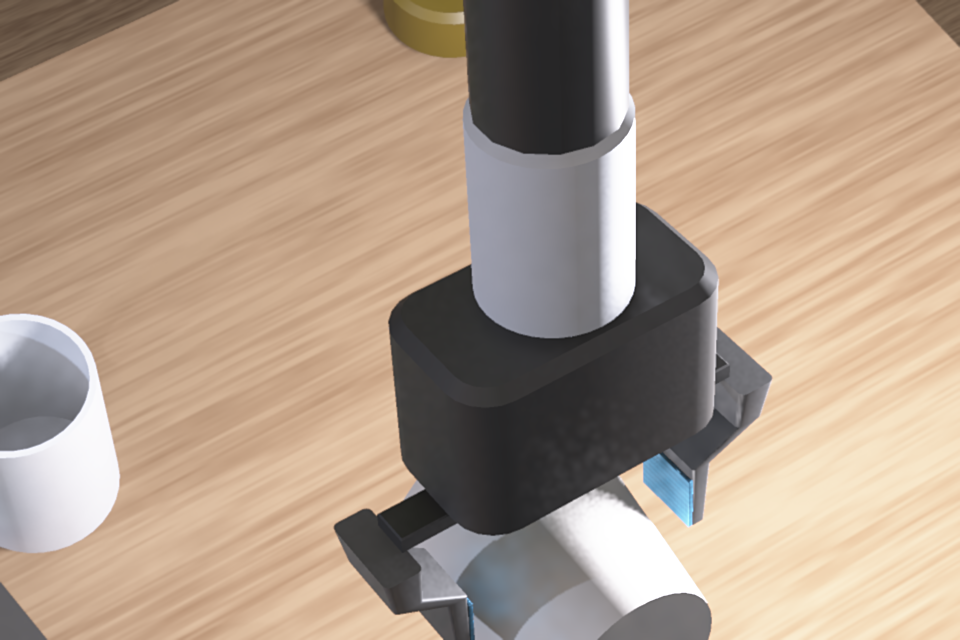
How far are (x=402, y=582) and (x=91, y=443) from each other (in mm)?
398

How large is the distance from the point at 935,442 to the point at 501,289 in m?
0.533

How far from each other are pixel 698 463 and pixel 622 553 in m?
0.039

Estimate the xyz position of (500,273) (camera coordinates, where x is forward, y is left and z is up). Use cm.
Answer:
(62.8, -0.5, 1.2)

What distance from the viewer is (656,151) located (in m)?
1.208

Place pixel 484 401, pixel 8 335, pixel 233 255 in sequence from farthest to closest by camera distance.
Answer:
pixel 233 255 > pixel 8 335 > pixel 484 401

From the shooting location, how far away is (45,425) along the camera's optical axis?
43.73 inches

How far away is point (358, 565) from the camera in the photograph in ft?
2.236

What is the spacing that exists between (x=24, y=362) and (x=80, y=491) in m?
0.067

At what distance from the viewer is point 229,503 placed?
109.5cm

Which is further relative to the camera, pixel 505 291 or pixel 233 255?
pixel 233 255

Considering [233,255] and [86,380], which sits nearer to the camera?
[86,380]

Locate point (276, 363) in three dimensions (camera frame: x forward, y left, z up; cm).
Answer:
(113.6, 9.7, -2.1)

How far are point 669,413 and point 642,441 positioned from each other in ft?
0.036

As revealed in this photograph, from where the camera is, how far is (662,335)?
2.139 ft

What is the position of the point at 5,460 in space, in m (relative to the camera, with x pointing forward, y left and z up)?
(1.008, 0.200, -0.059)

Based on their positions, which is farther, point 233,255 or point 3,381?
point 233,255

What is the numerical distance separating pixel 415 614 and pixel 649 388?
0.425 m

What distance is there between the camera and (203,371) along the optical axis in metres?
1.133

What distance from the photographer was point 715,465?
43.68 inches

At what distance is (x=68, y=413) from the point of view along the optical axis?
43.58 inches

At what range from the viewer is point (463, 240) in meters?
1.176

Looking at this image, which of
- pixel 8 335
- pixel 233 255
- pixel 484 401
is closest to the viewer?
pixel 484 401
